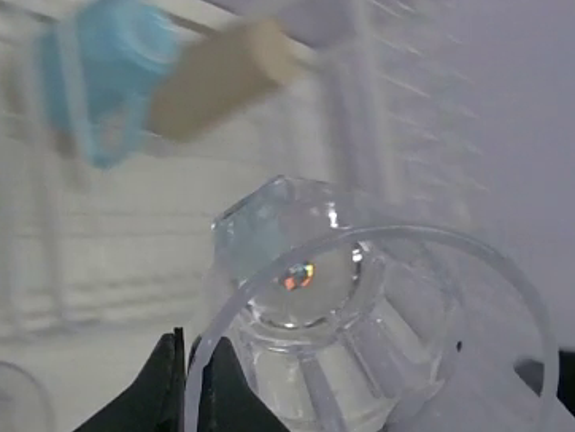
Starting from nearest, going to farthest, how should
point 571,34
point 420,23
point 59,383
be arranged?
point 59,383 → point 571,34 → point 420,23

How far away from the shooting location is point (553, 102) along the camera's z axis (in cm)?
83.5

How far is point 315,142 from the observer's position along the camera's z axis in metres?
0.898

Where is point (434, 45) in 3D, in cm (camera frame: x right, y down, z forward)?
(20.5, -24.0, 93.0)

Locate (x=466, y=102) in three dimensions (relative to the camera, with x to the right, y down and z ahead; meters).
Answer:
(0.242, -0.153, 0.897)

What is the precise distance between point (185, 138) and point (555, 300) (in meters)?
0.526

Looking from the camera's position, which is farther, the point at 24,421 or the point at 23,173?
the point at 23,173

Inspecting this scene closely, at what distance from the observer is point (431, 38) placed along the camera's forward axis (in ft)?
3.064

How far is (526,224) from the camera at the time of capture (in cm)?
84.6

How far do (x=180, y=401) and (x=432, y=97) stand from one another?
0.881m

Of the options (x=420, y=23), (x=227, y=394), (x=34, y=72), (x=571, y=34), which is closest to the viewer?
(x=227, y=394)

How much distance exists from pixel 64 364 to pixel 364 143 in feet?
2.018

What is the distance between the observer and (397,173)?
0.951m

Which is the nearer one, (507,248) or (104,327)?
(104,327)

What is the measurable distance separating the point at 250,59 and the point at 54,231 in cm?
22.0

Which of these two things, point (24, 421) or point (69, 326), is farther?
point (69, 326)

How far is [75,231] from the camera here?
535mm

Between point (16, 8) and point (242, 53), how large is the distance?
199 mm

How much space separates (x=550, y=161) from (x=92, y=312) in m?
0.607

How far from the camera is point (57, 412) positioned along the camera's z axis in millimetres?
481

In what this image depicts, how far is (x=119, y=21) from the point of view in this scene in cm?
43.4

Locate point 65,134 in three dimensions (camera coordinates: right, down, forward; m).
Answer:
(-0.199, -0.073, 0.549)

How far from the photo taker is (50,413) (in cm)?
47.4
